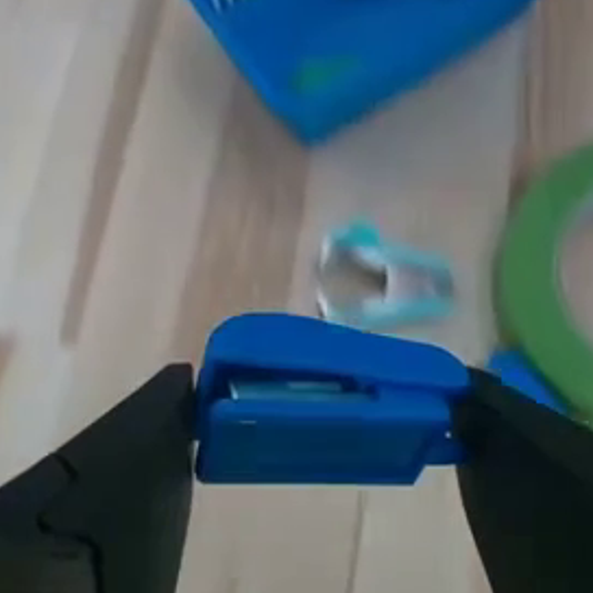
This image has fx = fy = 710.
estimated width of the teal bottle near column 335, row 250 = Not in frame
the small blue stapler near column 328, row 400 range from camera = 97 mm
